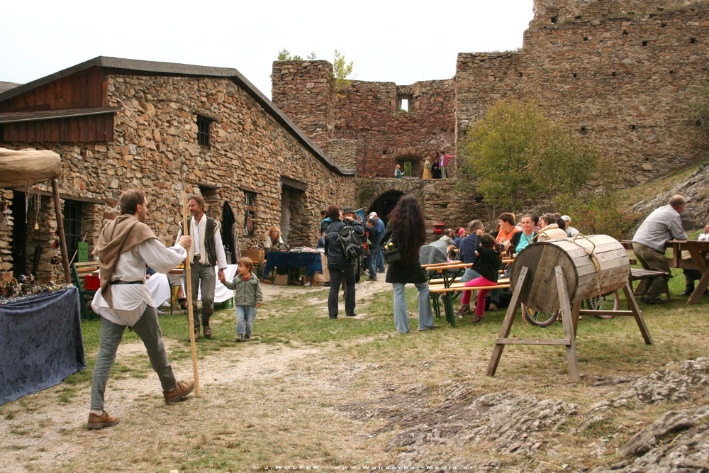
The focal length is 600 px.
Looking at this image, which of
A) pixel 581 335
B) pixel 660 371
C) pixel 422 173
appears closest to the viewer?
pixel 660 371

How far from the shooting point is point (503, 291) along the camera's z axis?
8383mm

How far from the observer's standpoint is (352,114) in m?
27.9

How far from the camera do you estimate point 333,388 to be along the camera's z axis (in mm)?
5062

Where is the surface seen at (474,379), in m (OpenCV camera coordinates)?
(0.94, 1.12, 4.68)

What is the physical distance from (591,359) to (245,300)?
4052mm

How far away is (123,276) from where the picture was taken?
445 cm

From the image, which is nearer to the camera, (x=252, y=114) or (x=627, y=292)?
(x=627, y=292)

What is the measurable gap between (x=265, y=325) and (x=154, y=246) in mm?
4157

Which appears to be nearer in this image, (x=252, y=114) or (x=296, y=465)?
(x=296, y=465)

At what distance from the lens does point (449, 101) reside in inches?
1102

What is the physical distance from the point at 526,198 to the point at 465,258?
1389 centimetres

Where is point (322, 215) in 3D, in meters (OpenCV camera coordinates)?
(-1.02, -0.66, 19.27)

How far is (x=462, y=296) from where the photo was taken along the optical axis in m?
8.48

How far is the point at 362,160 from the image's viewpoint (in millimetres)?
28328

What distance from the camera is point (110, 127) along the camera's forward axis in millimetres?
9766

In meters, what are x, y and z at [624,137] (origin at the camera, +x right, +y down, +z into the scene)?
(10.06, -3.68, 22.28)

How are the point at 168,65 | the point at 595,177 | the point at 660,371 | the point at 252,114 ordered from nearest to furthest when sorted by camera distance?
the point at 660,371
the point at 168,65
the point at 252,114
the point at 595,177

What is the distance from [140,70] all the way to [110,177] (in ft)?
6.62

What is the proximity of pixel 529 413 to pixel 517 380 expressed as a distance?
98 cm

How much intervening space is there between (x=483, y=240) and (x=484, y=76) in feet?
55.4

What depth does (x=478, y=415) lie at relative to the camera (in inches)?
152

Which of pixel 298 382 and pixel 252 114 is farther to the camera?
pixel 252 114
